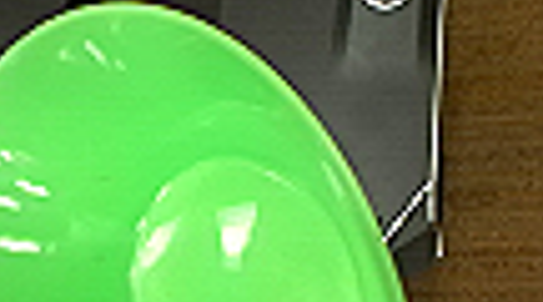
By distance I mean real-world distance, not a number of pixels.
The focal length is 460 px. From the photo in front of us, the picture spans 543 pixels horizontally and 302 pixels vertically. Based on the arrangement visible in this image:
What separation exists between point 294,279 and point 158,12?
0.325 feet

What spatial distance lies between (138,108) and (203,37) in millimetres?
50

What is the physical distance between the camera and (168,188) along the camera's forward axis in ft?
0.61

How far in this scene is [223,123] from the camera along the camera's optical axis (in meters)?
0.17

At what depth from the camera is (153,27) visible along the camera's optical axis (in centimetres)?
14.8

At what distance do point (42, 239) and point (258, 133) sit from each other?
0.315 feet

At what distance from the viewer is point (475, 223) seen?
64.0 cm

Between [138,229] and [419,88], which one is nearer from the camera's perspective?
[138,229]

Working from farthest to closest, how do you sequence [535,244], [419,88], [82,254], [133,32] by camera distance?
[535,244]
[419,88]
[82,254]
[133,32]

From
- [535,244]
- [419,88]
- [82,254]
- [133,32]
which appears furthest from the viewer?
[535,244]

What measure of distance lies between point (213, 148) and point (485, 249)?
583mm

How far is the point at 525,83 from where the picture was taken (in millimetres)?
645

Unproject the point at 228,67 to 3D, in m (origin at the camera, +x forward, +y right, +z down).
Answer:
(0.140, -0.013, -0.025)

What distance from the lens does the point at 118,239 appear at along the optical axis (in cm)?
18.9

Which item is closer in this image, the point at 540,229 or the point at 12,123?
the point at 12,123

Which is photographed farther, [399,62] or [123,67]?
[399,62]

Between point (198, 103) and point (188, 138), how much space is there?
0.02 m

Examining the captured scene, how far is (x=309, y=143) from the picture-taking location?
126 millimetres

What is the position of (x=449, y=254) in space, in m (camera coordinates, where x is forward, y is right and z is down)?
(0.640, 0.262, 0.152)

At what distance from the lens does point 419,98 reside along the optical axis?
1.324 feet

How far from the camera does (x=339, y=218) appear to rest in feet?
0.38

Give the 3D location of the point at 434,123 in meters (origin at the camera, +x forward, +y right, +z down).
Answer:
(0.396, 0.146, -0.025)

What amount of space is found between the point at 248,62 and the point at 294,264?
7.3 cm
